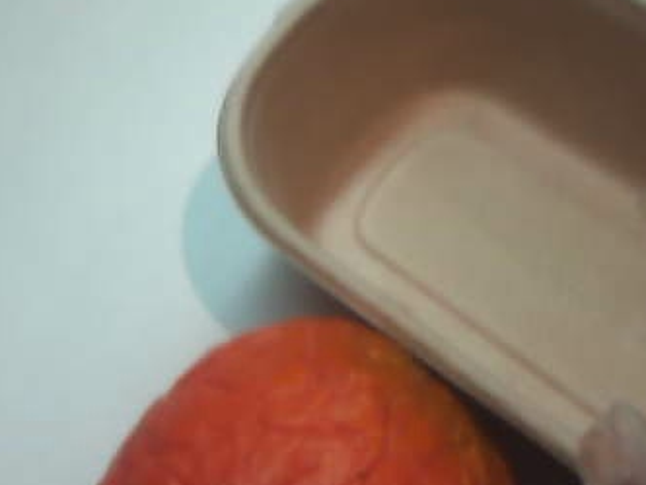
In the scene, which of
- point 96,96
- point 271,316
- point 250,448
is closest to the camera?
point 250,448

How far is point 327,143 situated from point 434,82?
4.2 cm

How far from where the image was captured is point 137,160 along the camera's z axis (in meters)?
0.24

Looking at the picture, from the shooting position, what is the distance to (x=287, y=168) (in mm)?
213

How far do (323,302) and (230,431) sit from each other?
0.09 meters

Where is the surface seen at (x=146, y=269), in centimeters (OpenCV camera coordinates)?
(-4.5, 0.7, 22.8)

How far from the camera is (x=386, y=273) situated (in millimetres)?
224

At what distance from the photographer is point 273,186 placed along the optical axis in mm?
204

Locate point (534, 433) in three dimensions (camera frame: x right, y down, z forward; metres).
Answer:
(0.039, 0.035, 0.168)

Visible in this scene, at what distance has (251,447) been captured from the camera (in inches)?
5.48

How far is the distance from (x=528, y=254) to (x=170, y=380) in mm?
95

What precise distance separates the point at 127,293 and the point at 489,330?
9.0 centimetres

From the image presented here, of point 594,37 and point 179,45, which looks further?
point 179,45

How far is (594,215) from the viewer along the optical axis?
0.768 feet

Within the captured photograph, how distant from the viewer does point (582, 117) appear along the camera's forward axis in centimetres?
24.1

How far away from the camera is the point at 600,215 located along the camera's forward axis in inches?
9.22

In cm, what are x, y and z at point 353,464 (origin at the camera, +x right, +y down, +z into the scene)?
(0.5, 3.3, 13.7)

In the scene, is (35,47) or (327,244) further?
(35,47)

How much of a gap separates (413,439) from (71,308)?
0.364 ft

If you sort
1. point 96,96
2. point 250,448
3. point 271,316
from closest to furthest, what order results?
point 250,448
point 271,316
point 96,96

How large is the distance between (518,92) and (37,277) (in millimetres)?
139

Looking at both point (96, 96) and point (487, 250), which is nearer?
point (487, 250)

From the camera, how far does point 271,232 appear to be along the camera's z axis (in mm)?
183
